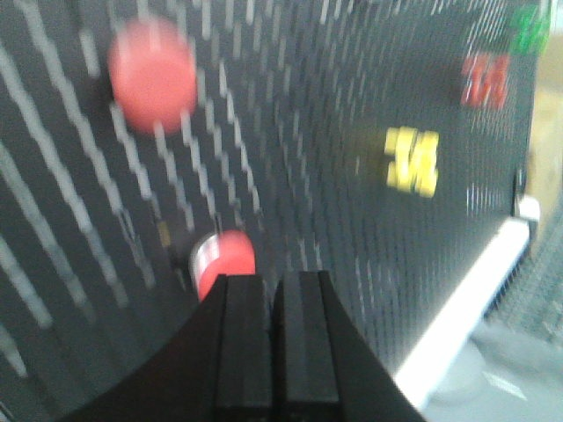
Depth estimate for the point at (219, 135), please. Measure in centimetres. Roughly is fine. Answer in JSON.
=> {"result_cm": 24}
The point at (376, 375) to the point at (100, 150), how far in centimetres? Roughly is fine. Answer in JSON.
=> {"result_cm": 16}
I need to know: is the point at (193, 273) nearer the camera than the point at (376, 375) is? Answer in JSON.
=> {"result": false}
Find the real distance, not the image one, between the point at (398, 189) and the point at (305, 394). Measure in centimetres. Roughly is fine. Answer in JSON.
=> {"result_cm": 36}
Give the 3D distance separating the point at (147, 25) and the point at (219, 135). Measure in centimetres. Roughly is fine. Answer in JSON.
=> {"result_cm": 7}
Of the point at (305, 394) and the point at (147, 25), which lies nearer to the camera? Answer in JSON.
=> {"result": "point at (305, 394)"}
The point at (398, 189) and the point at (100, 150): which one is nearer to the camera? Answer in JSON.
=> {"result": "point at (100, 150)"}
